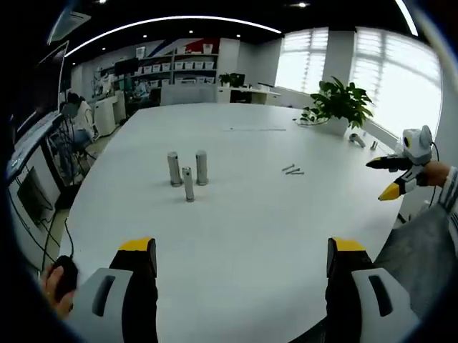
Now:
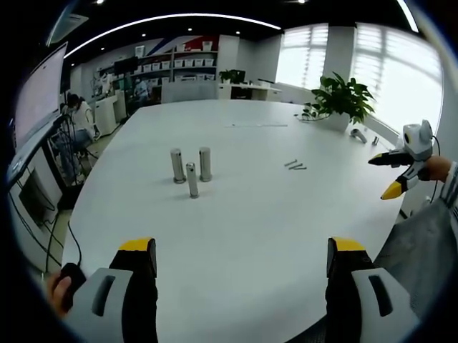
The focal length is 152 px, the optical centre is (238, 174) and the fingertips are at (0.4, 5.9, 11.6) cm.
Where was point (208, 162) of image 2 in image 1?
[205, 166]
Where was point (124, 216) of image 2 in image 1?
[123, 217]
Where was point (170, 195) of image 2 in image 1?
[167, 198]
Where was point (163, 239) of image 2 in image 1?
[161, 240]
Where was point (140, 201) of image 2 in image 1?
[138, 202]
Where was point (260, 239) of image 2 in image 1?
[256, 242]
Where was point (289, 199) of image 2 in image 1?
[286, 203]
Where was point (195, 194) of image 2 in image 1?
[191, 197]
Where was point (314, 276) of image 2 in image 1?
[314, 279]
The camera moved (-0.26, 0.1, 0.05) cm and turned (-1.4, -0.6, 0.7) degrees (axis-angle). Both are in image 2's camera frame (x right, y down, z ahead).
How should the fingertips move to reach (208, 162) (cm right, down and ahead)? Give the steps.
Match in image 1: (205, 166)
Lens distortion: small
Without the rotation = (205, 166) rotated by (1.4, 0.6, -0.7) degrees = (206, 163)
Parallax in x = 206 − 208 = -2 px, too small to triangulate
Depth ≈ 26.8 cm
Right of the camera = (x − centre x) × depth / focal length = (208 − 238) × 26.8 / 152 = -5.3 cm
Down from the camera = (y − centre y) × depth / focal length = (162 − 174) × 26.8 / 152 = -2.1 cm
From the fingertips = (right, down, depth) − fingertips = (-5.3, -2.1, 26.8) − (0.4, 5.9, 11.6) = (-5.7, -8.0, 15.2) cm
Would the fingertips close on that exact spot? no
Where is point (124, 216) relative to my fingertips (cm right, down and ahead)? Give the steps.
Match in image 1: (123, 217)
Lens distortion: too large to triangulate
Depth ≈ 19.4 cm
Right of the camera ≈ -19.0 cm
Down from the camera ≈ 7.0 cm
From the fingertips = (right, down, depth) − fingertips = (-19.0, 7.0, 19.4) − (0.4, 5.9, 11.6) = (-19.4, 1.1, 7.8) cm
Would the fingertips close on that exact spot? no
